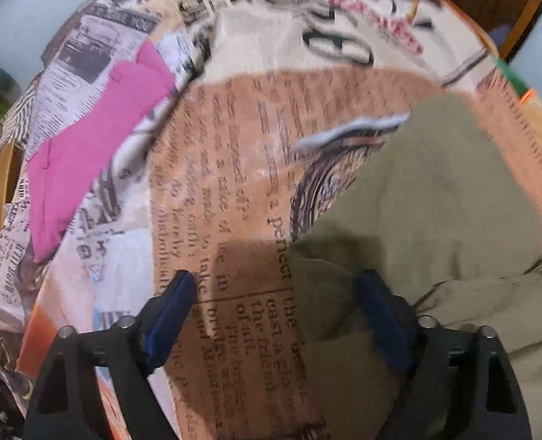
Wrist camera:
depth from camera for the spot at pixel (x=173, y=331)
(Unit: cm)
8 cm
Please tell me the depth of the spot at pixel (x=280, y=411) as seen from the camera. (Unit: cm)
9 cm
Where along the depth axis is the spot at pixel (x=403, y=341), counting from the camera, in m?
0.06 m
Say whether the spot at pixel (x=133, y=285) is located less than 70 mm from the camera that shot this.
No
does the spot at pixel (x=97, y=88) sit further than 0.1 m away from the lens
Yes
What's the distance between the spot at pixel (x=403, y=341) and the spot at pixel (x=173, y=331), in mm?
84 mm
